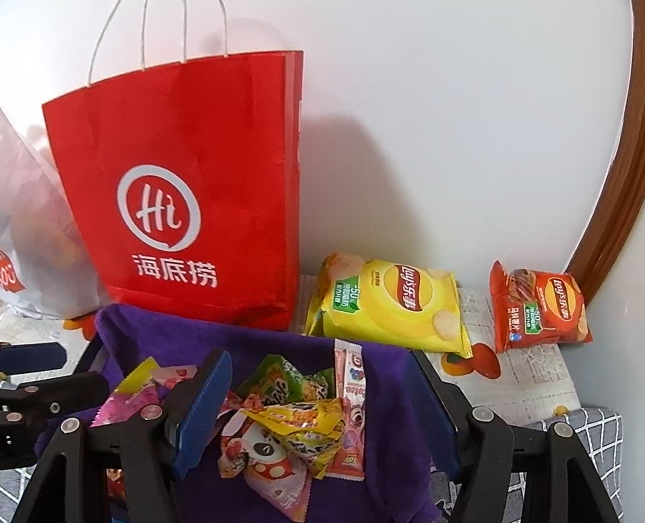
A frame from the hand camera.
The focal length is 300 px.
How far does the camera sit from the spot at 218,189?
A. 31.2 inches B. 15.8 inches C. 4.1 inches D. 8.0 inches
=> D. 8.0 inches
What's the camera depth reading for the spot at 533,157?
A. 8.0 inches B. 11.9 inches C. 5.4 inches
=> B. 11.9 inches
Which object has the greater depth, the spot at 130,216 or the spot at 178,427?
A. the spot at 178,427 B. the spot at 130,216
=> B. the spot at 130,216
distance camera the spot at 344,176
A. 24.1 inches B. 13.3 inches
=> B. 13.3 inches
How far is the spot at 130,216 from the spot at 344,176?
A. 18.2 inches B. 36.4 inches C. 9.1 inches
=> C. 9.1 inches
What's the camera's distance to the spot at 375,300?
A. 20.9 inches B. 7.1 inches C. 4.2 inches D. 12.2 inches
=> D. 12.2 inches
Range to the spot at 343,170?
A. 8.1 inches B. 13.1 inches
=> B. 13.1 inches
